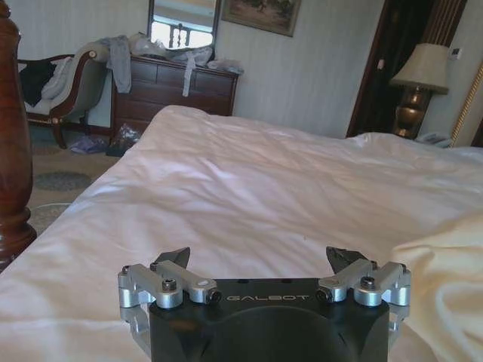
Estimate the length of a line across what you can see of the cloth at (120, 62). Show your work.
True size ≈ 44.5 cm
Edge pixels: (111, 38), (130, 87)
Size in the image = √((130 - 111)² + (87 - 38)²) = 53 px
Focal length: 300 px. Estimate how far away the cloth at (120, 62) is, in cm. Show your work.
Depth = focal length × true size / size in the image = 300 × 44.5 / 53 = 251.9 cm
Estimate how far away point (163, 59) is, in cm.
276.9
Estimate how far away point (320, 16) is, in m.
3.28
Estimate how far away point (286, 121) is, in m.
3.62
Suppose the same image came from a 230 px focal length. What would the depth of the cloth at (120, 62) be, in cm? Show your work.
Depth = focal length × true size / size in the image = 230 × 44.5 / 53 = 193.1 cm
